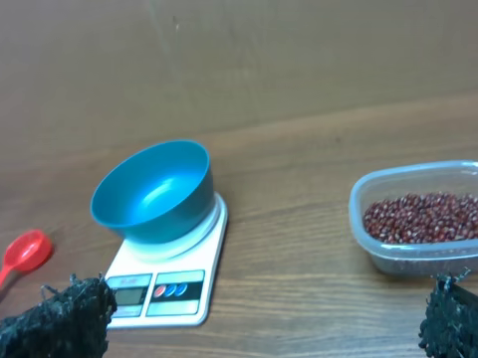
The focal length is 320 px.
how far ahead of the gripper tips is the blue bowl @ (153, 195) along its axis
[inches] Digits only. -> 14.5
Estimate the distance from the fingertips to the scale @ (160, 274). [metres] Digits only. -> 0.355
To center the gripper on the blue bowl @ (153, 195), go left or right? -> left
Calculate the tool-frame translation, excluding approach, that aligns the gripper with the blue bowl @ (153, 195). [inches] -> left: 7.4, down: 6.3
